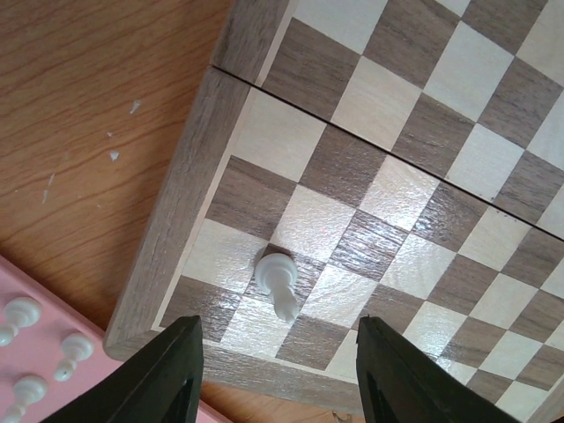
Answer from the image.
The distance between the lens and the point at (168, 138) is 160 mm.
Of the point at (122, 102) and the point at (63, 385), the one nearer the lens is the point at (122, 102).
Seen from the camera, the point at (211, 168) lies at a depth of 141 mm.
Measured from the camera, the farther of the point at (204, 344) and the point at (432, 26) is the point at (204, 344).
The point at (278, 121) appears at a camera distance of 139 mm.
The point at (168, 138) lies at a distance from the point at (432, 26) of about 121 mm.
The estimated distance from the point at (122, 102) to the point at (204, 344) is 120 mm.
